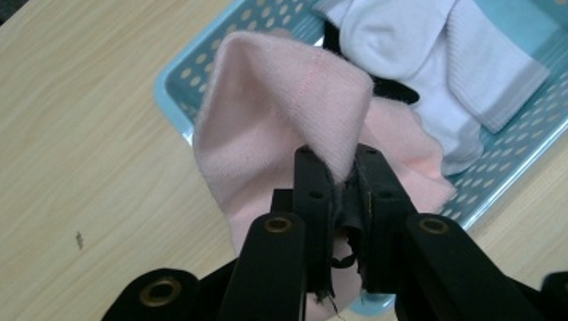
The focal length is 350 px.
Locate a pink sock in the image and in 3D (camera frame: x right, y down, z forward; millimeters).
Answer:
(277,107), at (-2, -18, 114)

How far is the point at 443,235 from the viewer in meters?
0.07

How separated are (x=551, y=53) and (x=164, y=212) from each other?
363mm

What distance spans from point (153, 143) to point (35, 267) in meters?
0.15

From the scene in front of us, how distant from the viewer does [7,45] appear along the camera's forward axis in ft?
1.15

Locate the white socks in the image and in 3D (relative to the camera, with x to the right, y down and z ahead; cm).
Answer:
(436, 51), at (12.9, -9.2, 28.1)

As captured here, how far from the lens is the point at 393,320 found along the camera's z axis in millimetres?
280

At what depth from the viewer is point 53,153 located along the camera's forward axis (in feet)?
1.09

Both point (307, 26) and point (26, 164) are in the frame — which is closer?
point (307, 26)

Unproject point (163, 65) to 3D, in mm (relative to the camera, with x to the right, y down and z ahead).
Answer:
(-112, -89, 326)

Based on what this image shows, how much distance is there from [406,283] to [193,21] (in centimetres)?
31.8

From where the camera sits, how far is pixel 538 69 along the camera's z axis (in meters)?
0.27

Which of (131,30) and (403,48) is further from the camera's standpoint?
(131,30)

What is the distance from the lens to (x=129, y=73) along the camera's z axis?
330 mm

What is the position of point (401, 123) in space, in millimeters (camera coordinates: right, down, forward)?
(50, -16, 142)

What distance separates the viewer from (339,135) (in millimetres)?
98

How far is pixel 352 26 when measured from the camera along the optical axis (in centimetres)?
27.4

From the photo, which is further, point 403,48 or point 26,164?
point 26,164

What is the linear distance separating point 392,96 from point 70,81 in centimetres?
29.8
